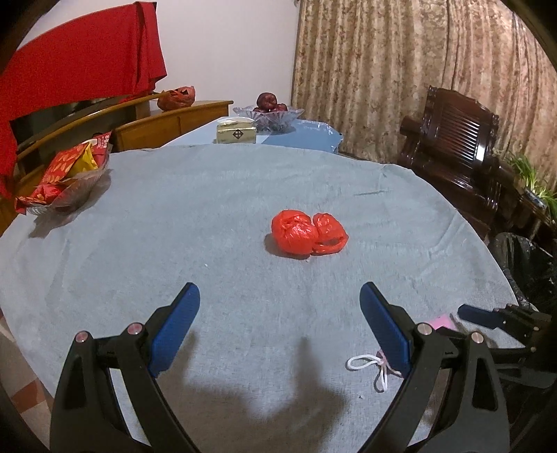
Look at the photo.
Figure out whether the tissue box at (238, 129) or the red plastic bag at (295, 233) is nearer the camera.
red plastic bag
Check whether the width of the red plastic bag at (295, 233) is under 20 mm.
no
